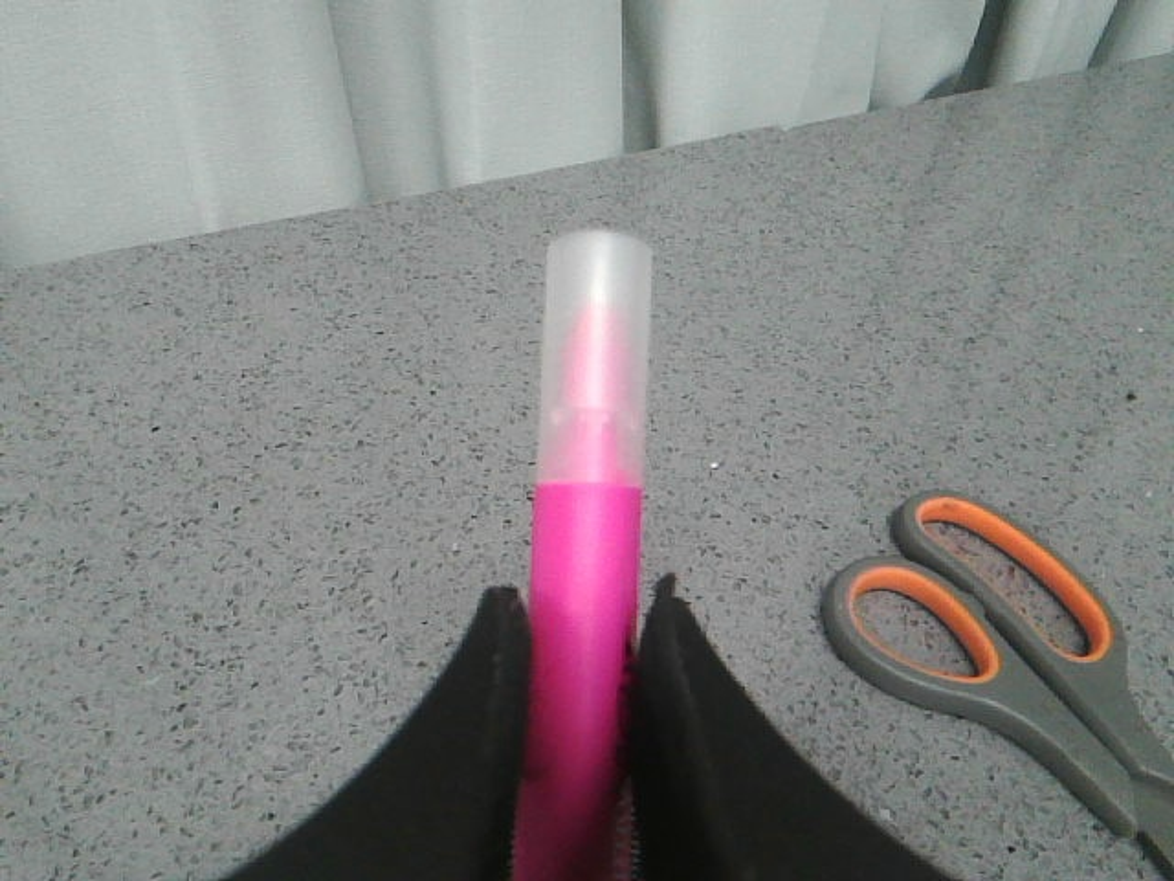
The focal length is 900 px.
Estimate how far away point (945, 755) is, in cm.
24.2
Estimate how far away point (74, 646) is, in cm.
24.8
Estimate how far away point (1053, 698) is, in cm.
24.4
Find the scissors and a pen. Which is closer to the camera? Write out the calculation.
Scissors: at (1061, 702), depth ≈ 24.4 cm
Pen: at (584, 549), depth ≈ 11.0 cm
Depths: 11.0 < 24.4
Closer: pen
